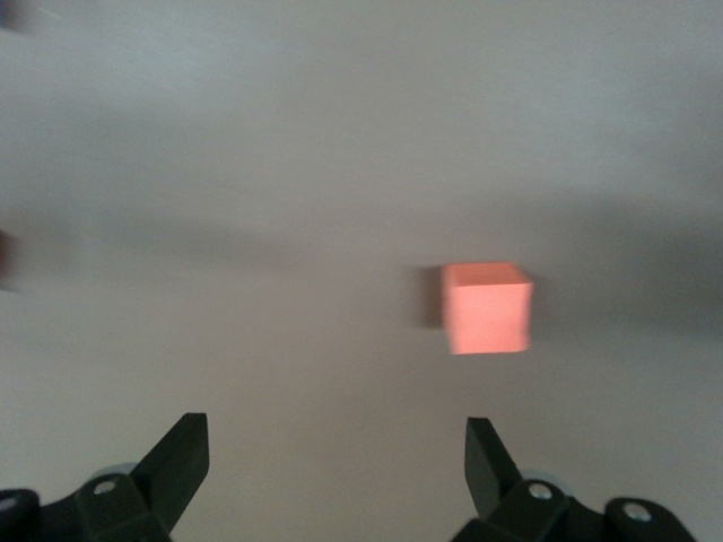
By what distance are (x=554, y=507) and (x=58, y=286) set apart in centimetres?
49.0

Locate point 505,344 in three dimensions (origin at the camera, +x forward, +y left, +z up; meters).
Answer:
(0.382, -0.123, -0.060)

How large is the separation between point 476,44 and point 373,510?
495 mm

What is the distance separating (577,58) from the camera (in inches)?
13.76

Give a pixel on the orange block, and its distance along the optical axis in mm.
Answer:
(486, 308), 372 mm

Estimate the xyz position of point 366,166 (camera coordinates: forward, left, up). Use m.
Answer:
(0.385, -0.001, 0.096)

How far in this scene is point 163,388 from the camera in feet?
1.541

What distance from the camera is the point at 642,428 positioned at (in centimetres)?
45.8

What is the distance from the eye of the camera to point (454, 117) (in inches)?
14.52

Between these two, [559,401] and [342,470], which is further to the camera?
[342,470]

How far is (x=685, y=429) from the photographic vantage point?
0.456 meters

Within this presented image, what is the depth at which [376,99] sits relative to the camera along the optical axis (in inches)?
14.45

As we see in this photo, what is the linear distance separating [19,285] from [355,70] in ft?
1.290

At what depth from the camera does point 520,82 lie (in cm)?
35.8

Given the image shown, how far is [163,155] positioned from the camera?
39.0cm

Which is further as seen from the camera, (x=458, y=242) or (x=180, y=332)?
(x=180, y=332)

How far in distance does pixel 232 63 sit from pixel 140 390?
0.346m

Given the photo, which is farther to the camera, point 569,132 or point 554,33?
point 569,132
